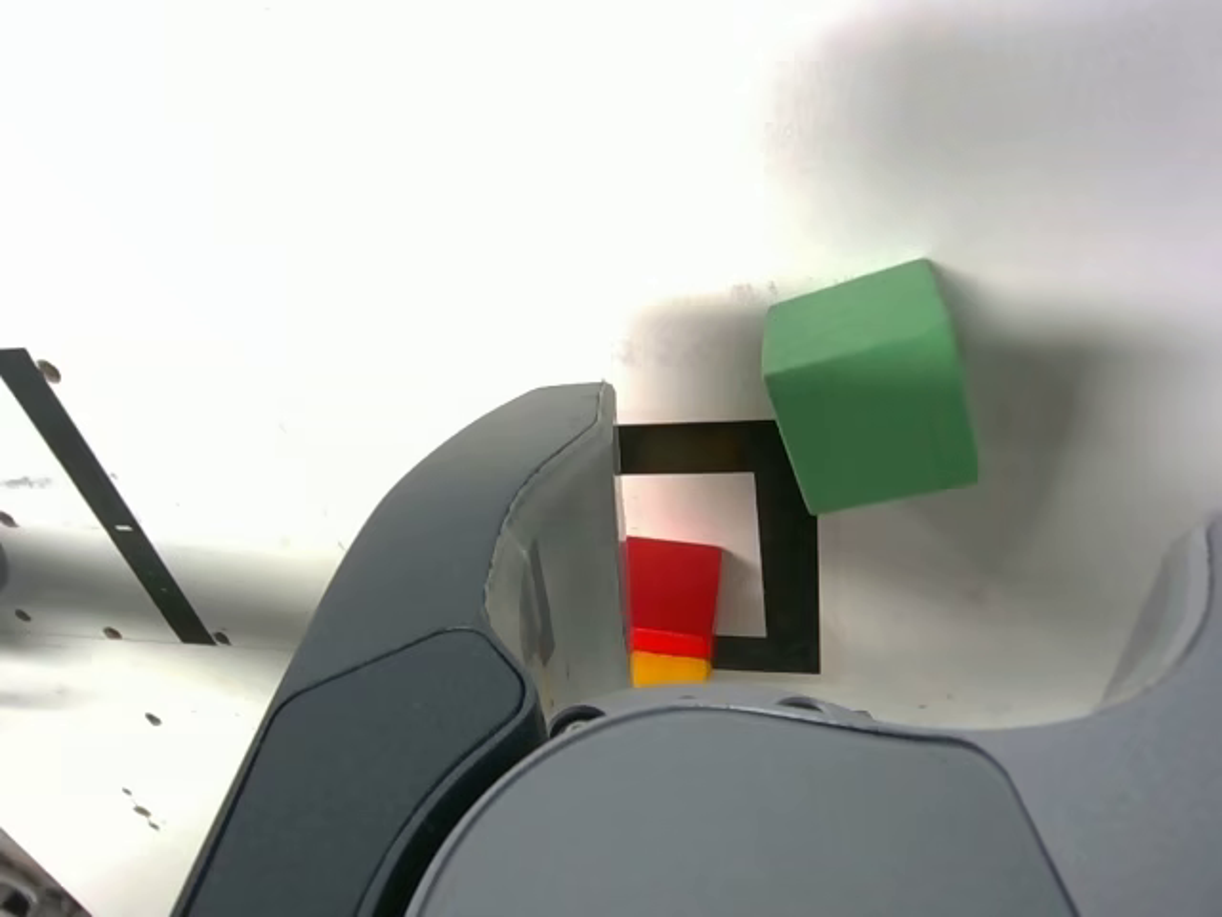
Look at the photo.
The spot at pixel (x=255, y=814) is 16.3cm above the table.
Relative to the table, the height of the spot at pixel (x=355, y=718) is 15.3cm.
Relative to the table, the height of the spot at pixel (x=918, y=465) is 4.0cm.
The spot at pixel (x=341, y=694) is 15.1cm above the table.
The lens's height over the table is 19.0cm.
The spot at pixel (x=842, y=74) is 0.0cm above the table.
